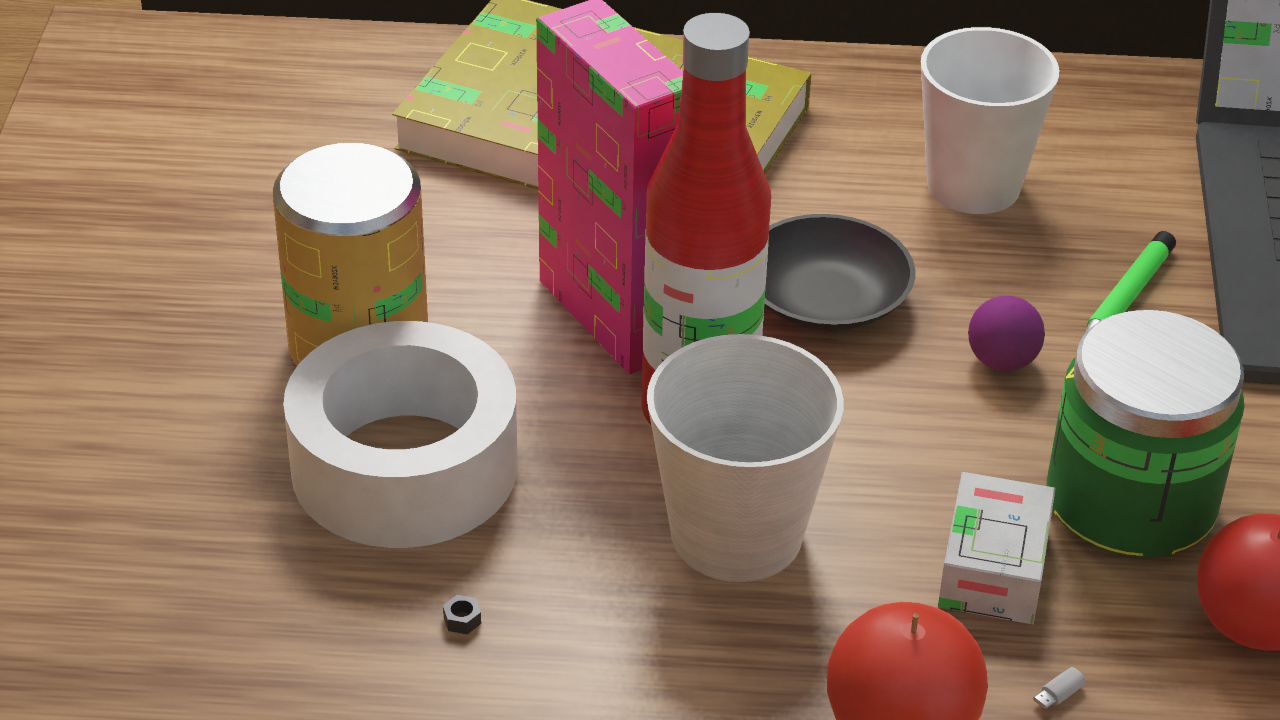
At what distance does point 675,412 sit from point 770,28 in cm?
67.8

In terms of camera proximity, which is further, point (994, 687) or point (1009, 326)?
point (1009, 326)

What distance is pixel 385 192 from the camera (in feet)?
3.978

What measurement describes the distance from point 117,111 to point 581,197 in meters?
0.348

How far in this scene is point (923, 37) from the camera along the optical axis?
1783 millimetres

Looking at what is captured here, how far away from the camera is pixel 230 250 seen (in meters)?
1.350

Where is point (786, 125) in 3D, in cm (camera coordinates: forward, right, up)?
(143.3, 8.6, 13.8)

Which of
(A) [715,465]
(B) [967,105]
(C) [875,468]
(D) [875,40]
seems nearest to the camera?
(A) [715,465]

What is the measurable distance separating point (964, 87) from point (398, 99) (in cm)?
33.7

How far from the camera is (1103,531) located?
117.4 cm

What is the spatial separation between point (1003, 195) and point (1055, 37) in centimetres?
43.3

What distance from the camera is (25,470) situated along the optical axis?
3.993 feet

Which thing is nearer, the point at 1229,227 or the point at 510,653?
the point at 510,653

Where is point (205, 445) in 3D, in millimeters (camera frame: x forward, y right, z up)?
(1233, -220, -43)

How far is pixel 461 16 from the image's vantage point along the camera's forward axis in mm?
1794

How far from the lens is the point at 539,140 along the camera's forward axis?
4.164 ft

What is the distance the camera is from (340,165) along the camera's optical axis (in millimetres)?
1229

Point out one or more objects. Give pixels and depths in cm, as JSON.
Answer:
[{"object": "nut", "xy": [462, 607], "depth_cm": 114.8}, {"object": "bowl", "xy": [835, 272], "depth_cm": 133.9}]
